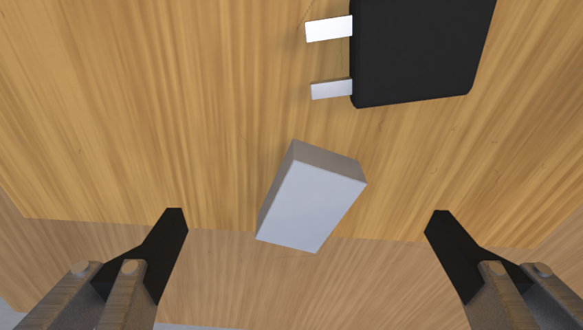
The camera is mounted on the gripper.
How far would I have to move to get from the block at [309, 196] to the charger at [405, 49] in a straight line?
7.2cm

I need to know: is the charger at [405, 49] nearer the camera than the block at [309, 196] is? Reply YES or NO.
YES

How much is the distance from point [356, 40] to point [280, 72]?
3.4cm

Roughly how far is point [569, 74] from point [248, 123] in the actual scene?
14.2cm

